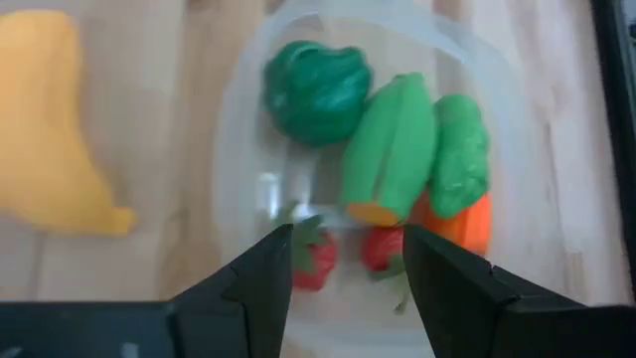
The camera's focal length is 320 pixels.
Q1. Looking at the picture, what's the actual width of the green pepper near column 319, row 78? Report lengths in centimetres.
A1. 4.6cm

